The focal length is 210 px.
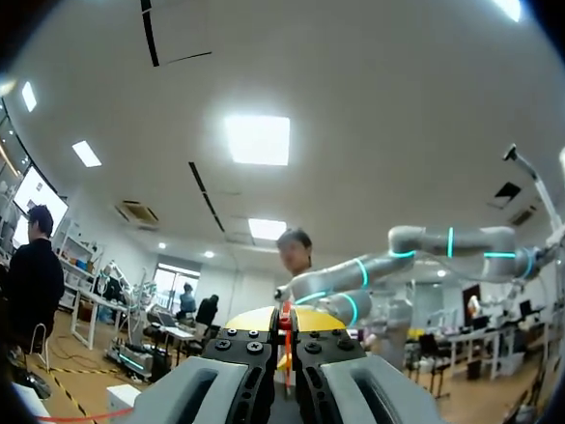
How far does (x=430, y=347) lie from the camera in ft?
5.182

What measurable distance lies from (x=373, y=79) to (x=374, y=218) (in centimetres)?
200.8

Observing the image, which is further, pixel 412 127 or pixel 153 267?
pixel 153 267

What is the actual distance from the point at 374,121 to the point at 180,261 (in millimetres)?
5735

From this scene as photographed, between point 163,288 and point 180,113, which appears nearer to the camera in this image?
point 180,113

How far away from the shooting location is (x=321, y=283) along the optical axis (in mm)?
615

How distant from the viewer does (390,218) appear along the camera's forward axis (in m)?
2.706

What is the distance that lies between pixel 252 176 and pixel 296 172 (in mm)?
515

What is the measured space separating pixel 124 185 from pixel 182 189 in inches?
49.78

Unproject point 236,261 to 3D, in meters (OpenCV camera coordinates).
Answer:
(-1.090, 1.148, 4.621)

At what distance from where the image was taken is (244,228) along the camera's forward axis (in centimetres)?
342.9

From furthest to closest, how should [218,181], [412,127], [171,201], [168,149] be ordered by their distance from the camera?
[171,201], [218,181], [168,149], [412,127]

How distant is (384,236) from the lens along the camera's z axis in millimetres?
3113

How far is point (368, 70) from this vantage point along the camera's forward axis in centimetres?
117.0

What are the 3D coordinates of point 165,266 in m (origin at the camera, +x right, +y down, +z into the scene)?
(-3.476, 1.566, 5.216)

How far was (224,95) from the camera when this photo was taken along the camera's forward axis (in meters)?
1.513

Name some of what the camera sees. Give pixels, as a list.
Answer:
- red tape (285, 322)

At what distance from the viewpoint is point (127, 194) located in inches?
115.03
